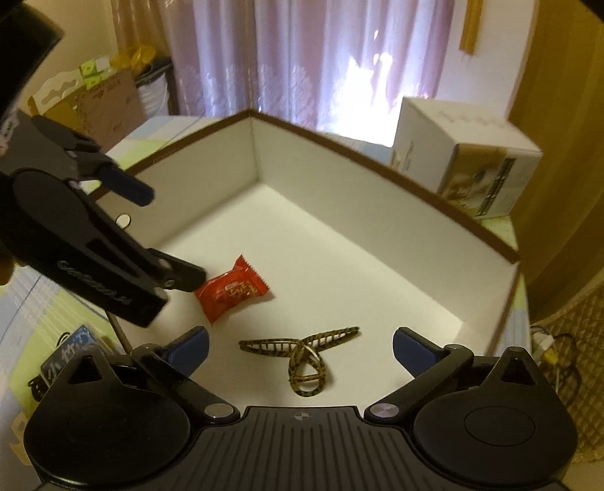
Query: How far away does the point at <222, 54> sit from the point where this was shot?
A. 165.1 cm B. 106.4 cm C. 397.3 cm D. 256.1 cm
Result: B. 106.4 cm
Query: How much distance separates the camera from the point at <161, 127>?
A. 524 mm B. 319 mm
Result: A. 524 mm
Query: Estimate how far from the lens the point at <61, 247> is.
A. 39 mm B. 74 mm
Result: B. 74 mm
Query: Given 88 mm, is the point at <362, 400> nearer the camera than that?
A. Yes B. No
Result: B. No
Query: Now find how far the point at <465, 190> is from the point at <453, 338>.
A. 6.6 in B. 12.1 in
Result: A. 6.6 in
